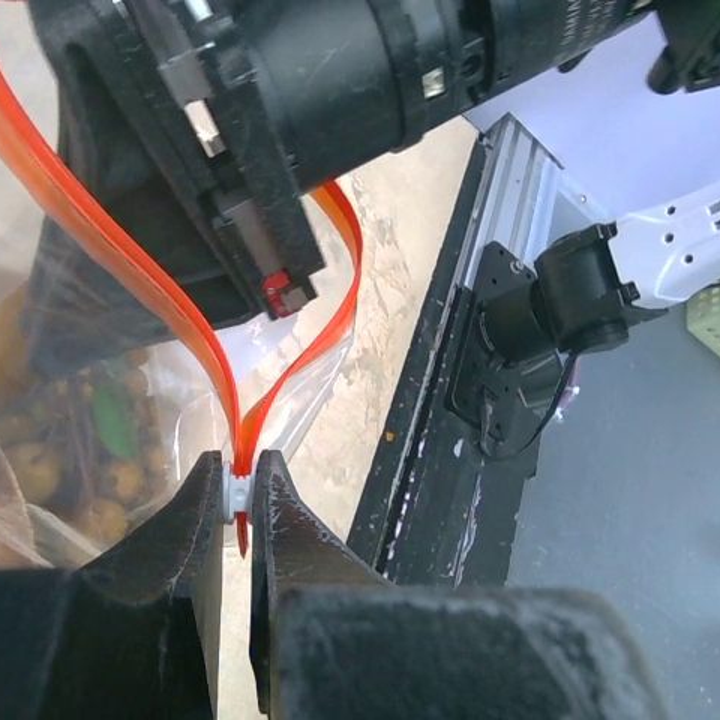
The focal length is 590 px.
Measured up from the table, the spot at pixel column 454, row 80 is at 0.272 m.
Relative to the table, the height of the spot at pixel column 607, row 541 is 0.000 m.
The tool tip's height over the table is 0.214 m.
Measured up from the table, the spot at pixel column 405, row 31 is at 0.276 m.
